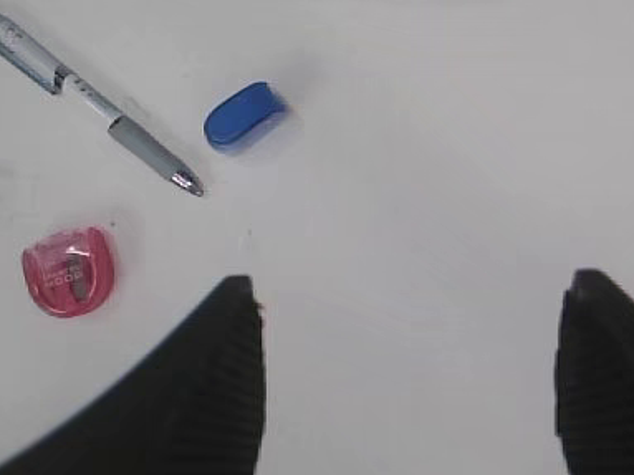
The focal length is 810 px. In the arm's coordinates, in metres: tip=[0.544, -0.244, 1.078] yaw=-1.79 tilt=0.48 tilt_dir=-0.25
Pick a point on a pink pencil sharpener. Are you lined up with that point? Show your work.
Pink pencil sharpener: pixel (70, 273)
Where the gripper would land: (387, 209)
Error right in the picture ≈ -0.152 m
Error up in the picture ≈ -0.029 m
Picture right, in the arm's axes = (cos(yaw), sin(yaw)) = (cos(-1.79), sin(-1.79)) = (-0.217, -0.976)
Picture up, in the arm's axes = (-sin(yaw), cos(yaw)) = (0.976, -0.217)
Move = error right × picture right + error up × picture up = -0.152 × (-0.217, -0.976) + (-0.029) × (0.976, -0.217) = (0.005, 0.155) m
New position = tip + move = (0.544, -0.244) + (0.005, 0.155) = (0.549, -0.089) m
Distance to move = √(0.005² + 0.155²) = 0.155 m
Lined up (within 0.02 m)? 0.155 ≥ 0.02, so no
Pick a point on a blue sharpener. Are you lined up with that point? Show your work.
Blue sharpener: pixel (254, 103)
Where the gripper would land: (387, 209)
Error right in the picture ≈ -0.064 m
Error up in the picture ≈ 0.052 m
Picture right, in the arm's axes = (cos(yaw), sin(yaw)) = (cos(-1.79), sin(-1.79)) = (-0.217, -0.976)
Picture up, in the arm's axes = (-sin(yaw), cos(yaw)) = (0.976, -0.217)
Move = error right × picture right + error up × picture up = -0.064 × (-0.217, -0.976) + 0.052 × (0.976, -0.217) = (0.065, 0.051) m
New position = tip + move = (0.544, -0.244) + (0.065, 0.051) = (0.609, -0.193) m
Distance to move = √(0.065² + 0.051²) = 0.083 m
Lined up (within 0.02 m)? 0.083 ≥ 0.02, so no
